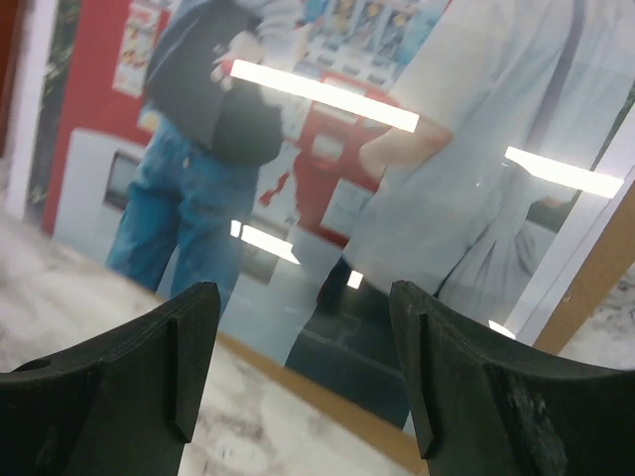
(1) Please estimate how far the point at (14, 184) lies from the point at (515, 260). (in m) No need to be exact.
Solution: about 0.29 meters
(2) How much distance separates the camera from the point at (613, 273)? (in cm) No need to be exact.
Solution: about 15 centimeters
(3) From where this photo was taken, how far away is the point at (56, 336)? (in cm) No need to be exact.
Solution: about 26 centimeters
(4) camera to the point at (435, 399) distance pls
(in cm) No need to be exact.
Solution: about 10 centimeters
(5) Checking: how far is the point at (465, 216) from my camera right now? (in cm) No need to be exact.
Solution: about 17 centimeters
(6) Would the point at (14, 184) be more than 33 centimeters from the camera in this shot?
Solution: nope
